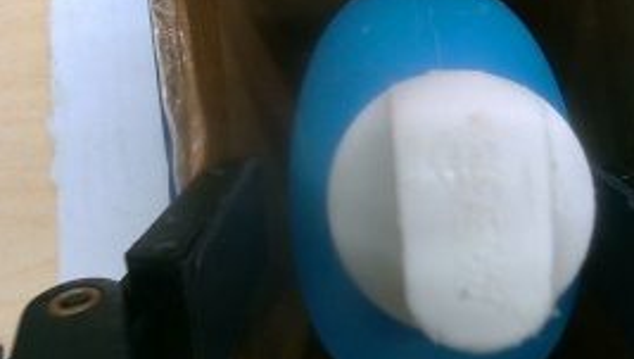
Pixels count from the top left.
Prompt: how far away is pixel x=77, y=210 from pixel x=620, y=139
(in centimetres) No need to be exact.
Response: 26 cm

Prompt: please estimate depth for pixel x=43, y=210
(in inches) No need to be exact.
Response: 12 in

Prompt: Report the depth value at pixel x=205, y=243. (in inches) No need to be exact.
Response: 3 in

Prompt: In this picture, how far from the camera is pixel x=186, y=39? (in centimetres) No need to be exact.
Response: 10 cm

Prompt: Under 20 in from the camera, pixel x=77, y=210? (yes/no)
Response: yes

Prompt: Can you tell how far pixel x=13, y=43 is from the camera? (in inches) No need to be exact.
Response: 12 in

